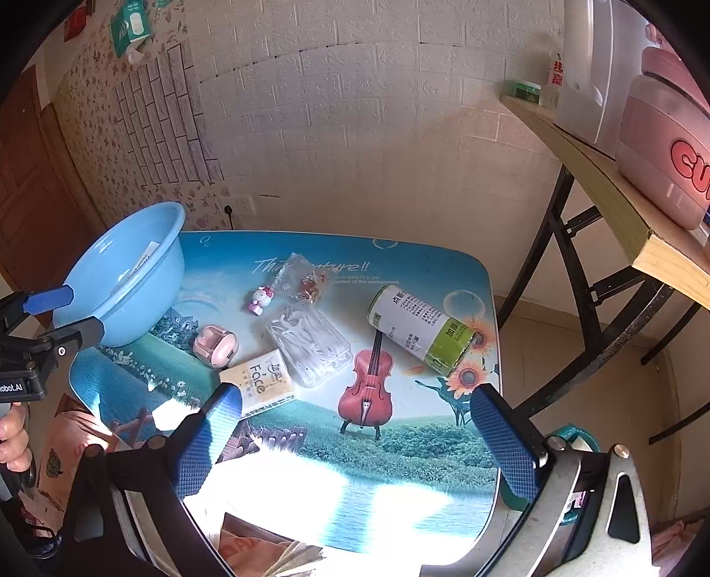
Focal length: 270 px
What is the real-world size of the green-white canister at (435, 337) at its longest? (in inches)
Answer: 3.7 inches
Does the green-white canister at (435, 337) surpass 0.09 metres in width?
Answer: no
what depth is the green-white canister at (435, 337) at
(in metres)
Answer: 0.217 metres
